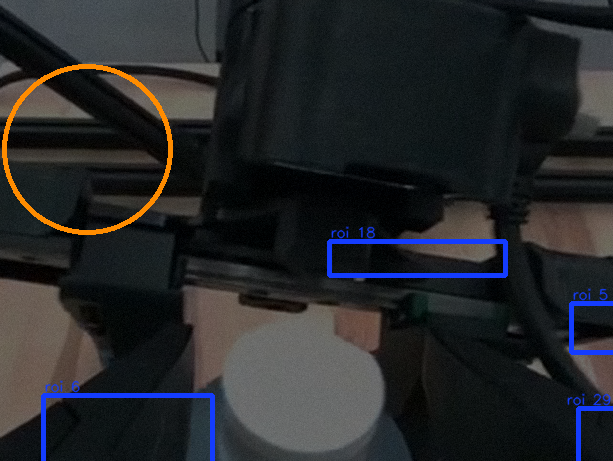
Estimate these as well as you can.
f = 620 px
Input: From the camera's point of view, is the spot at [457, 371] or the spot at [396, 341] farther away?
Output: The spot at [396, 341]
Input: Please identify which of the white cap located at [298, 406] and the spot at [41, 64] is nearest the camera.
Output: The white cap located at [298, 406]
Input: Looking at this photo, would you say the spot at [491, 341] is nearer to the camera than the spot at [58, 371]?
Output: Yes
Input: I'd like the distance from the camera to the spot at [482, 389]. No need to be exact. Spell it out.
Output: Eight centimetres
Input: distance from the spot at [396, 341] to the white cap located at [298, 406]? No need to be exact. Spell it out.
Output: Eight centimetres
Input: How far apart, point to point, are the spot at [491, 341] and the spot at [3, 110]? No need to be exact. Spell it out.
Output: Fifty-two centimetres
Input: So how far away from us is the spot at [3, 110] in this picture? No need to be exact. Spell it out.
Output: Fifty-five centimetres
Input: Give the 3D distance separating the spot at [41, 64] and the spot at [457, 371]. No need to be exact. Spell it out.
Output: Forty centimetres
